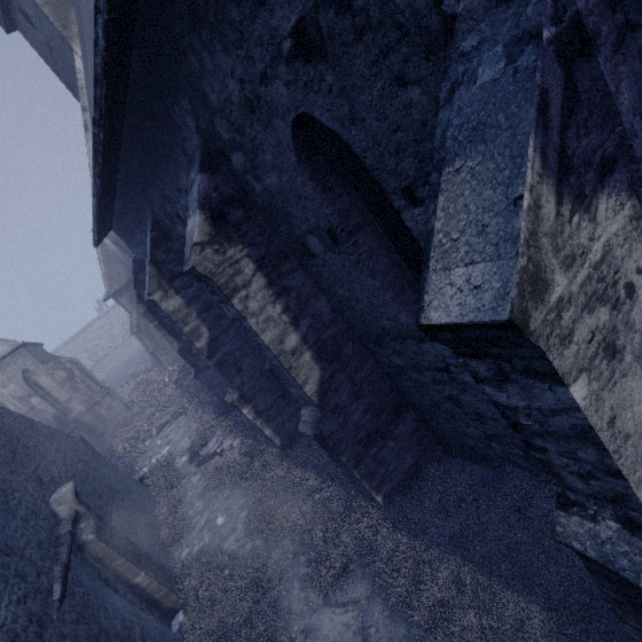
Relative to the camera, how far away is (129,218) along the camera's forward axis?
1102 centimetres

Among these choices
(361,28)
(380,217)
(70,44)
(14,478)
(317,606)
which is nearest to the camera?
(361,28)

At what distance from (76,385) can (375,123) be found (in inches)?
1168

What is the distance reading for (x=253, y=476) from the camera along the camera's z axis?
10841 mm

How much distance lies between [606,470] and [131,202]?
1004 centimetres

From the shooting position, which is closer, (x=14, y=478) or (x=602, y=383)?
(x=602, y=383)

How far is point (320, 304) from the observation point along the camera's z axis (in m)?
6.21

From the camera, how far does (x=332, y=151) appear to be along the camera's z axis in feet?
14.8

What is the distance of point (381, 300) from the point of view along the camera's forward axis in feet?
16.8

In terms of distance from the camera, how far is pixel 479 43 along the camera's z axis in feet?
7.72

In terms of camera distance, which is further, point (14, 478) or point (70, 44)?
point (70, 44)

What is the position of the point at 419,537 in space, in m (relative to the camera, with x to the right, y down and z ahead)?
(1.40, 3.07, 5.77)

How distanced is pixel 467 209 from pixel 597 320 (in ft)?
2.93

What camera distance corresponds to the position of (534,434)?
8.31 ft

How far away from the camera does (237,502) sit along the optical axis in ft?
35.0

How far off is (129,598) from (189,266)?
6204 mm

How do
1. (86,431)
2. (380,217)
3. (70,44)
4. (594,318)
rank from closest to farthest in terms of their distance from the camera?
(594,318), (380,217), (70,44), (86,431)

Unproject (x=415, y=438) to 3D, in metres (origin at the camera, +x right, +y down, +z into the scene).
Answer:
(1.57, 1.94, 6.84)

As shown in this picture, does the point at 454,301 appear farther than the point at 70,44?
No

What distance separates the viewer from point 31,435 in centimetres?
1054

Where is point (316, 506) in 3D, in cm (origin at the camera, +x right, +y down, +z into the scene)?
(-7, 358, 805)

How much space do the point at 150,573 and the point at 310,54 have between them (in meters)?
9.07

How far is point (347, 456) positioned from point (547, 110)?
5280mm
